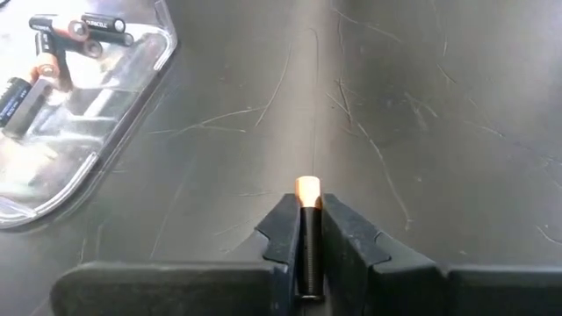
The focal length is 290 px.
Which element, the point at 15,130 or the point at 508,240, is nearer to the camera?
the point at 508,240

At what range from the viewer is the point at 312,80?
12.1 centimetres

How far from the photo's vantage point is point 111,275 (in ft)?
0.11

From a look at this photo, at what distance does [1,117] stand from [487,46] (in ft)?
0.70

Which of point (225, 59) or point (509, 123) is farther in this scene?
point (225, 59)

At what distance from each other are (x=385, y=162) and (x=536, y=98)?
64mm

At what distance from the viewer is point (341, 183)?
97 millimetres

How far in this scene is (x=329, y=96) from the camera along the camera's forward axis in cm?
11.6

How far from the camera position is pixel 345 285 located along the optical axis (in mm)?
75

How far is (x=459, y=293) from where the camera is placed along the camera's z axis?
34mm

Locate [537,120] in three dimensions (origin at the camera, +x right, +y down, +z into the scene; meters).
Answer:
(0.091, -0.014, 0.101)

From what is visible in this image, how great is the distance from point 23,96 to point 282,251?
14.9 cm

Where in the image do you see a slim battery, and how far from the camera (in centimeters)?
(307, 230), 8.6 centimeters

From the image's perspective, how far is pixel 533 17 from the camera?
0.13 metres

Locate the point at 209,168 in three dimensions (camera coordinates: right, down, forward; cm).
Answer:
(-2.7, 0.3, 10.5)

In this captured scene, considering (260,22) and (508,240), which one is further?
(260,22)

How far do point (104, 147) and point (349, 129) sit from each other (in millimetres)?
94

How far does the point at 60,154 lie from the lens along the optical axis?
0.11 meters
